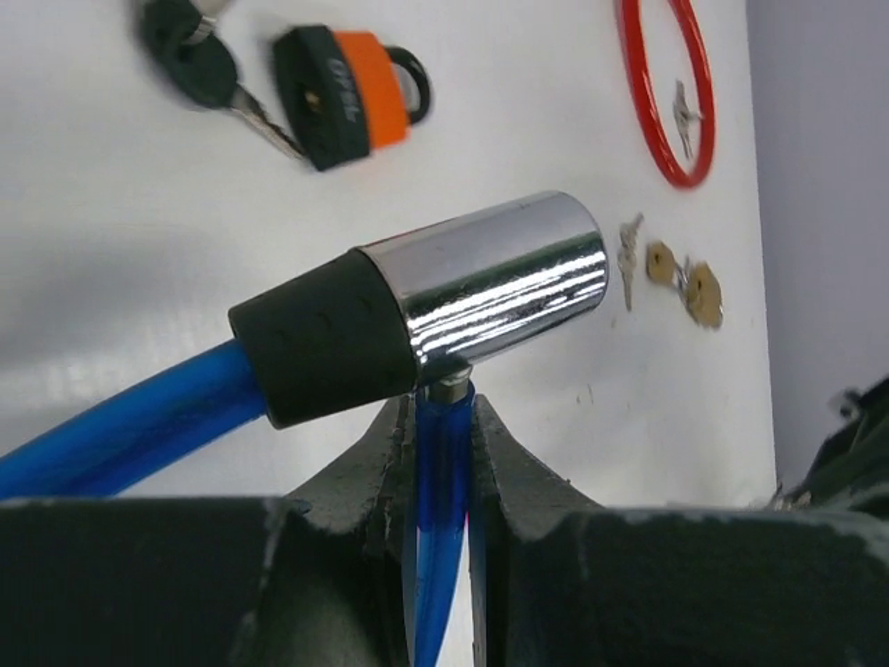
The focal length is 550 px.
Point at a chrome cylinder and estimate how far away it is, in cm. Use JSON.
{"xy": [482, 281], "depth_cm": 8.1}
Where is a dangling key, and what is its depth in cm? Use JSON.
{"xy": [202, 68], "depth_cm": 16.1}
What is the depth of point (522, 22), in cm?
30.5
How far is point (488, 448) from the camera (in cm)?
10.1
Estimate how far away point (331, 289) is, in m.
0.075
